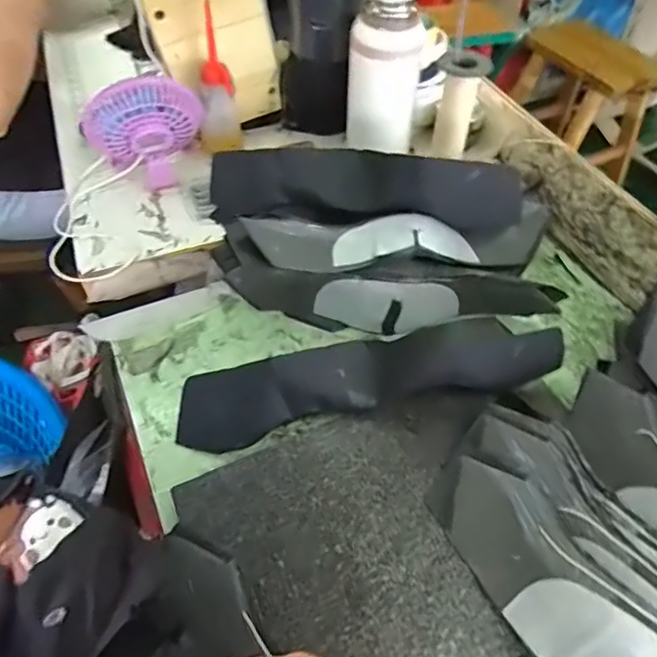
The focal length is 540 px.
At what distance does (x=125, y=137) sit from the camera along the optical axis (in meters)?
0.606

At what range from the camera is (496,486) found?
15.79 inches

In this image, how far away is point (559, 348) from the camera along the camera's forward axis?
44.9cm

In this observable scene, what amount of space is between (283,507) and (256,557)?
40 millimetres

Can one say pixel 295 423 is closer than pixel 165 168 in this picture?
Yes

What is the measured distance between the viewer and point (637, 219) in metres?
0.546

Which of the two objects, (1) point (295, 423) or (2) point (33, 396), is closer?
(1) point (295, 423)

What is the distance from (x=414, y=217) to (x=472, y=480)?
0.269 meters

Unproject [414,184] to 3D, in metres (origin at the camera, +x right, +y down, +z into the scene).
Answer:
(0.085, -0.142, 0.522)

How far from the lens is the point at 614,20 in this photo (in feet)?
6.662

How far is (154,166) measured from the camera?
0.671 m

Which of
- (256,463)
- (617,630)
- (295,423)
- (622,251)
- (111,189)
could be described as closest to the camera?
(617,630)

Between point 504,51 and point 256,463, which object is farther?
point 504,51

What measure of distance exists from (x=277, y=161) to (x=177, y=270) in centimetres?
16.5

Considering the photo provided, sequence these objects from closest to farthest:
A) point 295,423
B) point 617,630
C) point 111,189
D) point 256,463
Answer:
point 617,630 < point 256,463 < point 295,423 < point 111,189

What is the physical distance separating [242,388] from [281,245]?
14.5 cm

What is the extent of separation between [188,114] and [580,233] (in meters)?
0.476

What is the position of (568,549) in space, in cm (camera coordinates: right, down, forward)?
(16.0, 14.7, 36.1)

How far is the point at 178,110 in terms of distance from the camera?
0.600 meters

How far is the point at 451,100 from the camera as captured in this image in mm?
608

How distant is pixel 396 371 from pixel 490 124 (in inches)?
16.08

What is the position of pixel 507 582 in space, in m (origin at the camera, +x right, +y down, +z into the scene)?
(0.123, 0.174, 0.373)

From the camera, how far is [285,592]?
0.382 m
